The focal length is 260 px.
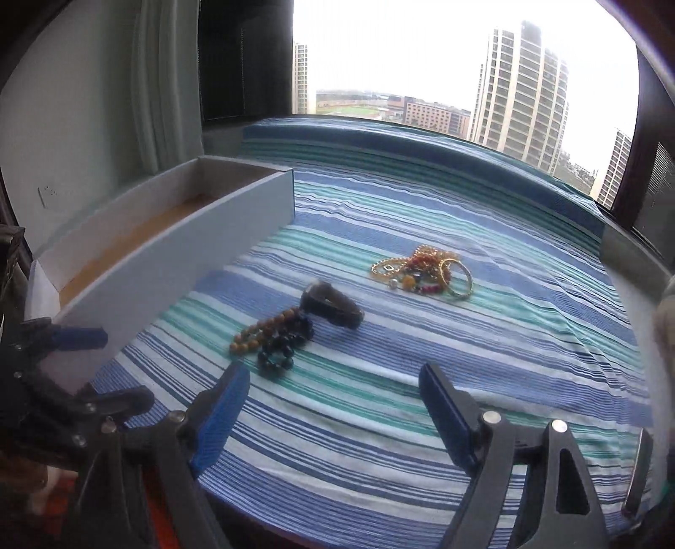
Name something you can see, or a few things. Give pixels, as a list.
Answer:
- brown bracelet (264, 332)

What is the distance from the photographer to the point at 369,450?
0.20 meters

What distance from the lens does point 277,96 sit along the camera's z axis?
72.5cm

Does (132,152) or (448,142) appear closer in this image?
(448,142)

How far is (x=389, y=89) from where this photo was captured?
62.8 centimetres

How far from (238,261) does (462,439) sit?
370 mm

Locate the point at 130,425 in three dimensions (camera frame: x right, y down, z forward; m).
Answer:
(-0.215, 0.143, 0.182)

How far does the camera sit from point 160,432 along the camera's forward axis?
0.06 metres

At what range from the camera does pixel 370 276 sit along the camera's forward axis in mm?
360

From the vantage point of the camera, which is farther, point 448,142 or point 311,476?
point 448,142

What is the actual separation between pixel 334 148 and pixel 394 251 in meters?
0.44

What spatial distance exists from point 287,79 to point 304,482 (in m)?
1.03

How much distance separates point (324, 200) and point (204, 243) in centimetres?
28.9

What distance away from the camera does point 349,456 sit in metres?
0.19

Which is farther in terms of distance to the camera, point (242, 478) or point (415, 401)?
point (415, 401)

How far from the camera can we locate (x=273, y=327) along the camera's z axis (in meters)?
0.27

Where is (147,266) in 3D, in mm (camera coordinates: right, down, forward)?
(-220, -28, 248)

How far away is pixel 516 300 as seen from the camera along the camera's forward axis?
33.5cm
